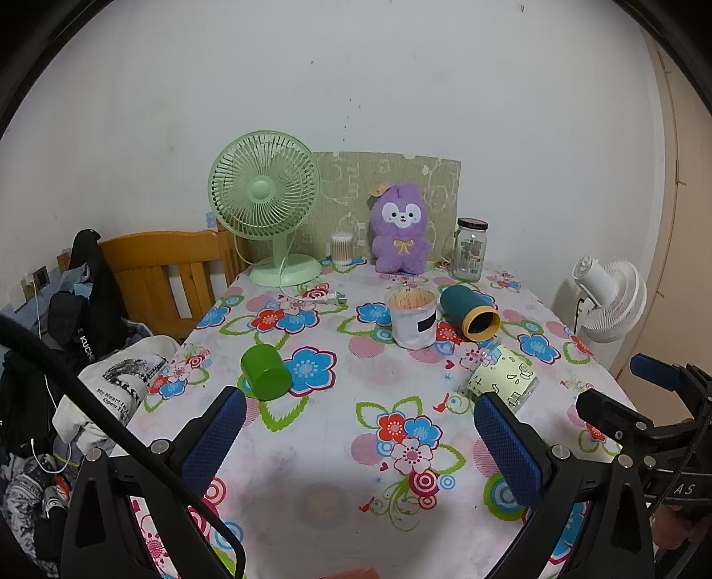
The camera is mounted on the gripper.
Taking x as the pixel column, increasing rightward, which object would argmax over x return: the green fan or the purple plush?
A) the green fan
B) the purple plush
Answer:
B)
Were the two exactly the same model, which would appear bigger in this gripper's view, the green cup or the green fan?
A) the green fan
B) the green cup
Answer:
B)
If a point cloud filter discards everything beyond a cutoff distance, which of the purple plush or the green cup could survive while the other is cut?
A) the purple plush
B) the green cup
Answer:
B)
If the photo were a map with north at the top, would the green cup be south of the green fan?
A) no
B) yes
Answer:
B)
If things can only be pushed rightward in the camera's view, which of the green cup or the purple plush should be pushed to widen the gap between them?
A) the green cup
B) the purple plush
Answer:
B)
